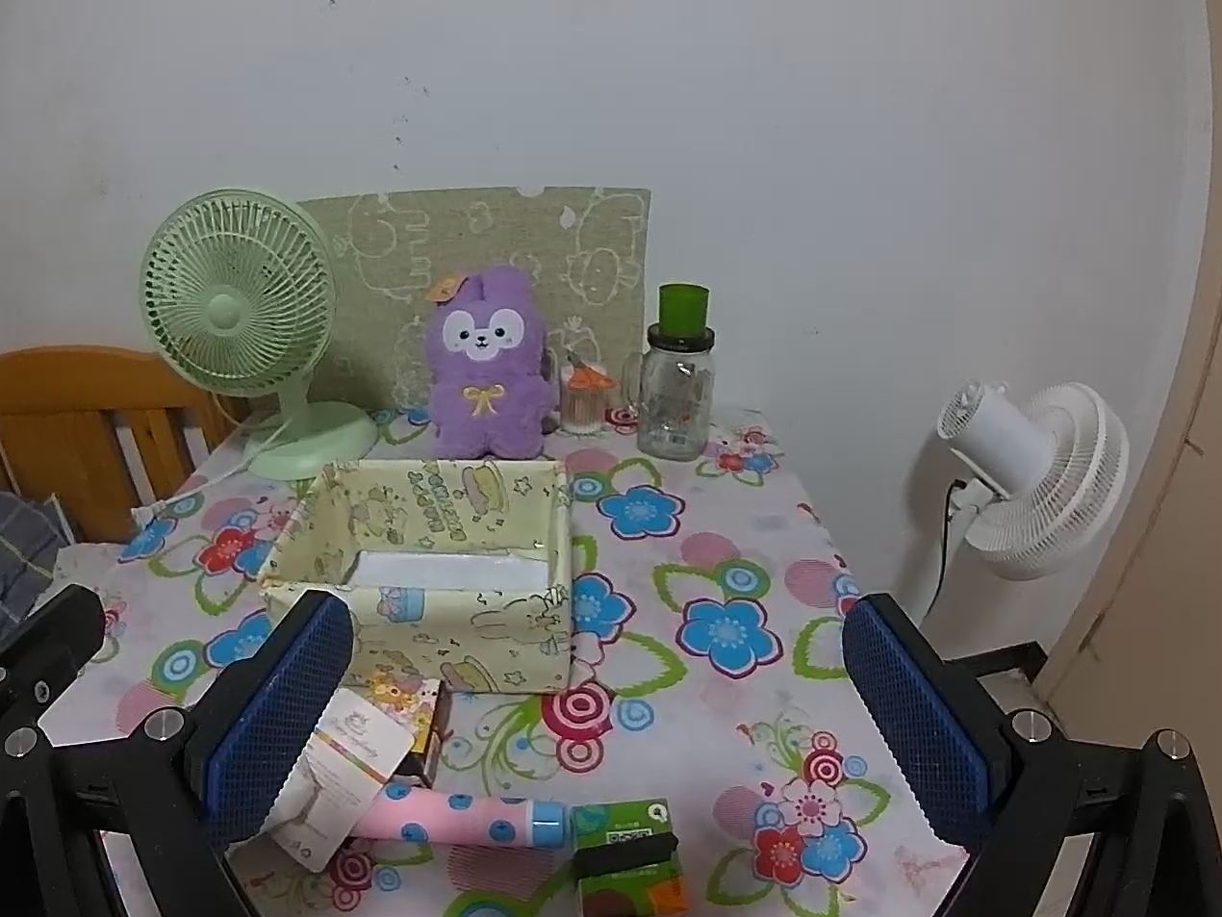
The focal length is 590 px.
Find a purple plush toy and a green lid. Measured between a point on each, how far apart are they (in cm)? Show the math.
Purple plush toy: pixel (491, 396), depth ≈ 63.3 cm
Green lid: pixel (683, 305), depth ≈ 59.8 cm
Gap across the image ≈ 22.3 cm
Depth gap = 63.3 - 59.8 = 3.5 cm
Total distance = sqrt(gap across the image^2 + depth gap^2) = sqrt(22.3^2 + 3.5^2) = 22.6 cm
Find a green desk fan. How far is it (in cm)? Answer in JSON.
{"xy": [234, 270], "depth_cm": 46.1}
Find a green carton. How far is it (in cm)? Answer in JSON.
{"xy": [629, 882], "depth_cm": 23.2}
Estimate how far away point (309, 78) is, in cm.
57.4
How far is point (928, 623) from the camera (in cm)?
105.4
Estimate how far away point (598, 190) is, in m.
0.665
